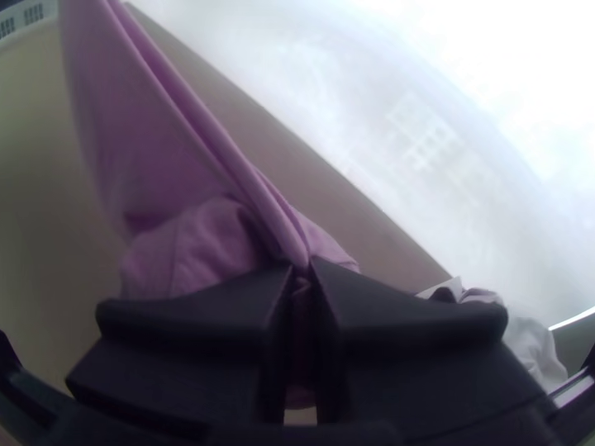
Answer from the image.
Between the surface at (475, 163) and the surface at (511, 73), which is nearer the lens?
the surface at (511, 73)

From the camera, how far is the surface at (478, 257), in centimeters?
57.2 cm

At what distance from the camera does the surface at (287, 190) appear, in centimeters?
42.8 cm

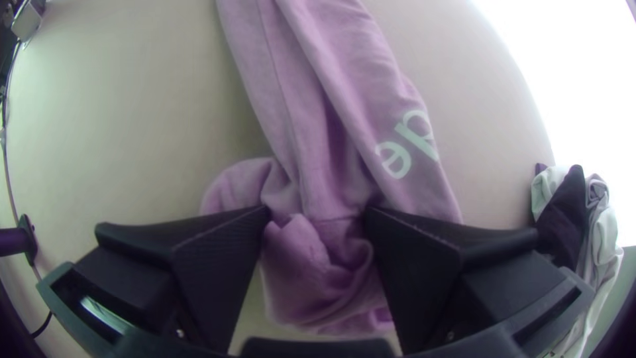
Between the surface at (334, 103) and the surface at (405, 314), which is nearer the lens?
the surface at (405, 314)

From the camera, how far is the white lettering seen at (419, 142), in centimeters?
9.6 cm

At what distance from the camera does the surface at (509, 168) appear, in centimeters?
21.5 cm

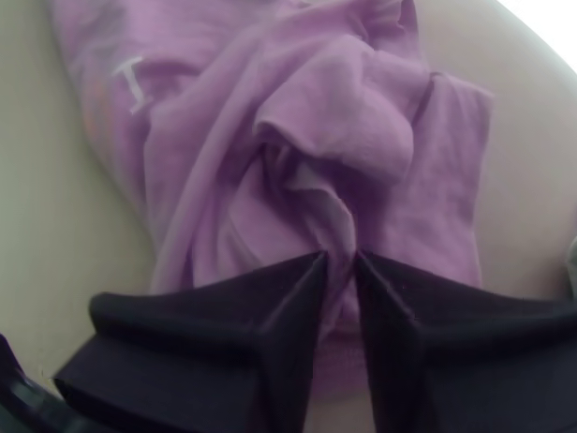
Between the surface at (124, 96) and the bunched shirt seen at (332, 99), which is nearer the lens?
the bunched shirt seen at (332, 99)

From the camera, how far is the surface at (394, 6), in centimeters?
15.7 cm

At what distance from the camera does the surface at (265, 152) appear, in centimeters?
12.3 cm

